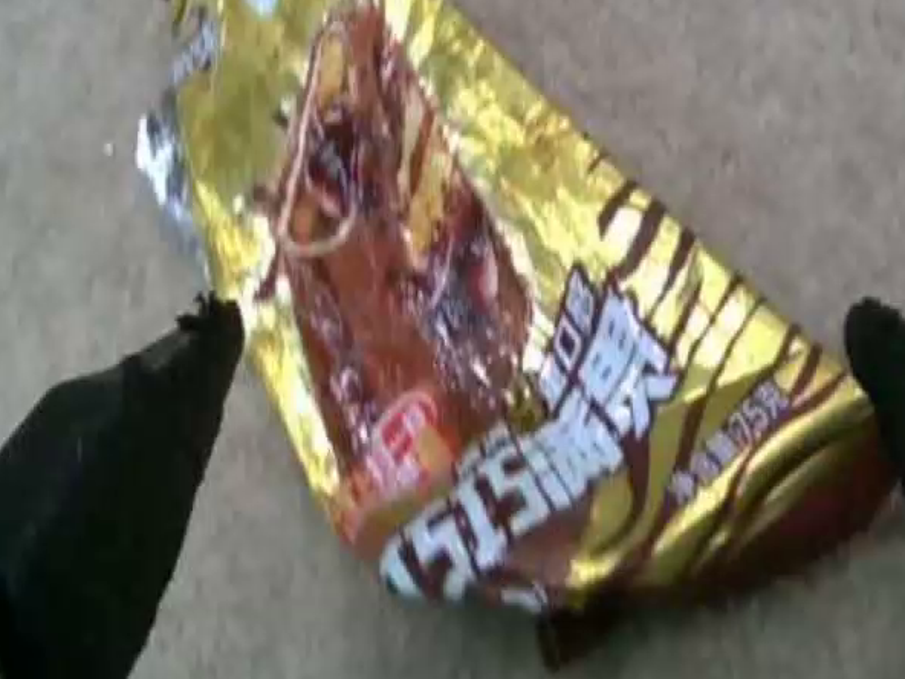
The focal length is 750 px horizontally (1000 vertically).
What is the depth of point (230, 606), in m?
0.145
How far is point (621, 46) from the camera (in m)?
0.159
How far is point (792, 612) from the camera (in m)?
0.113
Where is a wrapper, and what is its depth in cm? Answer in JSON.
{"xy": [470, 360], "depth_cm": 13.4}
